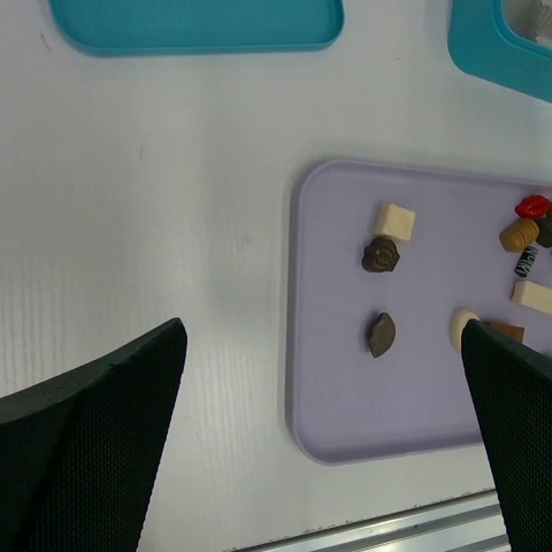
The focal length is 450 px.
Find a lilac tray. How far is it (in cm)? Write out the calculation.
Position in the image: (359, 407)
Endpoints: (445, 447), (454, 173)
Apparent size = √((454 - 445)² + (447 - 173)²) = 274 px
Actual size ≈ 22.2 cm
Distance = focal length × actual size / apparent size = 450 × 22.2 / 274 = 36.5 cm
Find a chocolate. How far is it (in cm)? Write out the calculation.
Position in the image: (382, 258)
Endpoints: (363, 254), (398, 254)
Apparent size = 398 - 363 = 35 px
Actual size ≈ 2.5 cm
Distance = focal length × actual size / apparent size = 450 × 2.5 / 35 = 32.1 cm
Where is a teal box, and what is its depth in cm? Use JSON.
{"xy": [484, 46], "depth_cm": 33.3}
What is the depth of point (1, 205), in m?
0.26
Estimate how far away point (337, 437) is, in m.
0.33
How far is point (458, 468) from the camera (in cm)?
37.6
